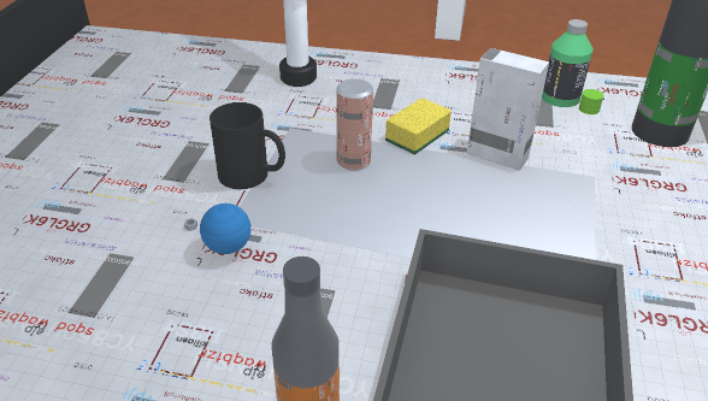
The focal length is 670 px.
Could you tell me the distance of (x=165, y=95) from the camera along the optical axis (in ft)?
3.912

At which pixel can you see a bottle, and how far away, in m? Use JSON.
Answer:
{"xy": [306, 365], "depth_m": 0.565}

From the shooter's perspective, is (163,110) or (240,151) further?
(163,110)

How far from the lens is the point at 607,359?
0.739 meters

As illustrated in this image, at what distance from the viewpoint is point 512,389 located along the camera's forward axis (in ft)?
2.354

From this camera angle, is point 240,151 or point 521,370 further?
point 240,151

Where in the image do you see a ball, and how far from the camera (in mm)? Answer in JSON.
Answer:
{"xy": [225, 228], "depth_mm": 831}

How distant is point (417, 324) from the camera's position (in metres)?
0.784

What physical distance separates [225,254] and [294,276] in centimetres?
37.0

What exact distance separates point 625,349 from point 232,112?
2.000 ft

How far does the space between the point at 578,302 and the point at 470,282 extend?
5.08 inches

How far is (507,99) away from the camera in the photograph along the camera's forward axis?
96.8 cm

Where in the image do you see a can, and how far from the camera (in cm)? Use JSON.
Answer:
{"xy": [354, 123], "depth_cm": 96.3}

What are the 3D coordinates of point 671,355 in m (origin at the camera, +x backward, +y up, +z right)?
(-0.760, -0.173, 0.353)

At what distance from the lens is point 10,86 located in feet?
3.958

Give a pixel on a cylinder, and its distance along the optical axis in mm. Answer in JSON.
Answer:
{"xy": [591, 101], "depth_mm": 1139}

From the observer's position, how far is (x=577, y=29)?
1.100 meters

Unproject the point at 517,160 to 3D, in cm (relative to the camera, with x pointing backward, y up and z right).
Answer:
(-101.8, 6.0, 24.6)

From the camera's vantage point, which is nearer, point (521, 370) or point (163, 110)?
point (521, 370)

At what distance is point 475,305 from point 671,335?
0.727ft

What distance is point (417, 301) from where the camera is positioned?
0.812 m
